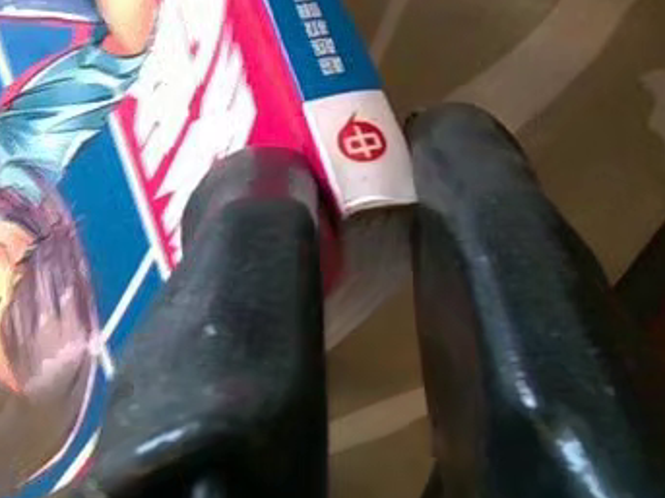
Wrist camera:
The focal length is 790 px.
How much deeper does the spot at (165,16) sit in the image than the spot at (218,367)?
3.1 in
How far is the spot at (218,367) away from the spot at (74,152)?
4.2 in
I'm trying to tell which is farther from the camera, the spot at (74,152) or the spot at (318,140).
The spot at (74,152)
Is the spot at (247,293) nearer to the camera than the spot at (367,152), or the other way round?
The spot at (247,293)
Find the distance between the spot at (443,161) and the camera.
3.3 in
